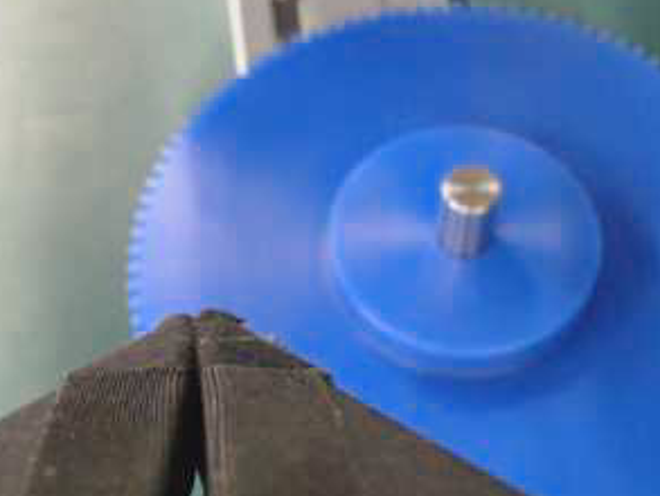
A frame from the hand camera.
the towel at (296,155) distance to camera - Can't see any towel.
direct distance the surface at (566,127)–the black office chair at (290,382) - No black office chair in this image.
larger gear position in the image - (485,273)
